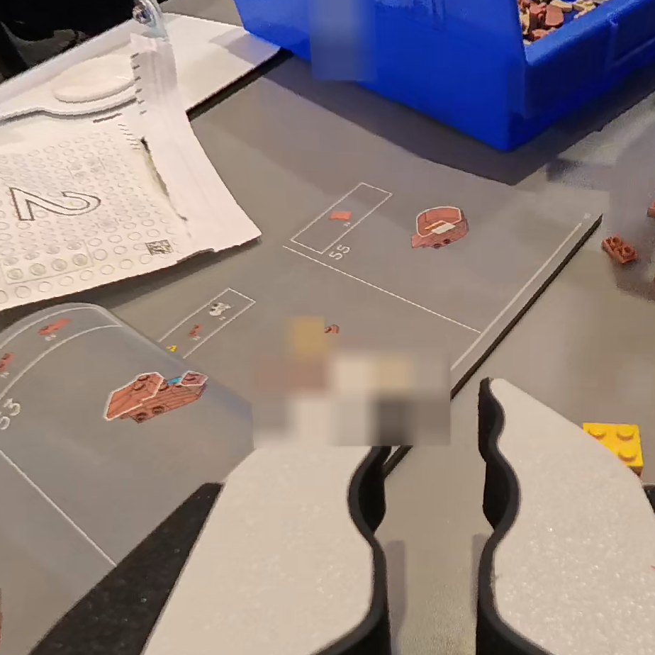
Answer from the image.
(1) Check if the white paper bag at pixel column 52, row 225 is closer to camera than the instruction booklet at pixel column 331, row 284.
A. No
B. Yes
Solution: A
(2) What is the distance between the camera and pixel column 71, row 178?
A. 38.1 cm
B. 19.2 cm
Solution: A
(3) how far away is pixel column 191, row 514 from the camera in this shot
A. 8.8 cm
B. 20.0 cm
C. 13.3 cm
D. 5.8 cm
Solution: A
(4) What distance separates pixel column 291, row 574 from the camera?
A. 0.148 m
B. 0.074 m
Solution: B
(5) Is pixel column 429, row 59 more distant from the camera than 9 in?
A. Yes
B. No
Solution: A
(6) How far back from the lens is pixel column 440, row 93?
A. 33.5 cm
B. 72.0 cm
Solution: A
